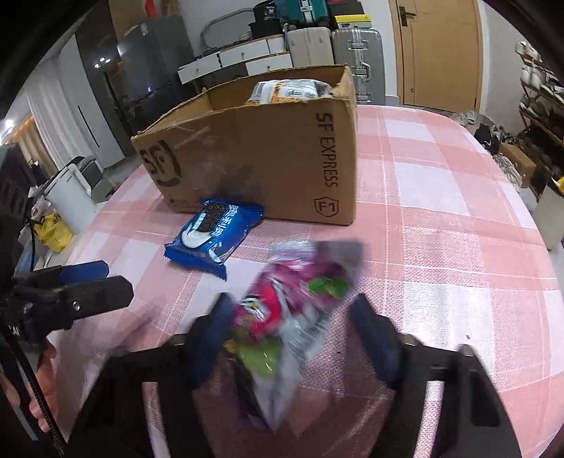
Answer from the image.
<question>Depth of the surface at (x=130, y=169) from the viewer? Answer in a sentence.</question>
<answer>Along the camera's viewing axis, the surface at (x=130, y=169) is 81 inches out.</answer>
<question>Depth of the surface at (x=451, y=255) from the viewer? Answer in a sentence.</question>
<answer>Along the camera's viewing axis, the surface at (x=451, y=255) is 6 inches out.</answer>
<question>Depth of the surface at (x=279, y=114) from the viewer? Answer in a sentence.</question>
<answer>Along the camera's viewing axis, the surface at (x=279, y=114) is 5 inches out.</answer>
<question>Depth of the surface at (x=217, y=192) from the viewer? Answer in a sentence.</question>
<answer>Along the camera's viewing axis, the surface at (x=217, y=192) is 8 inches out.</answer>
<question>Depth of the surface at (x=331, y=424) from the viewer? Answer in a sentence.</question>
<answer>Along the camera's viewing axis, the surface at (x=331, y=424) is 4 inches out.</answer>
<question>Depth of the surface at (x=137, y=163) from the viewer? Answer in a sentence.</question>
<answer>Along the camera's viewing axis, the surface at (x=137, y=163) is 83 inches out.</answer>
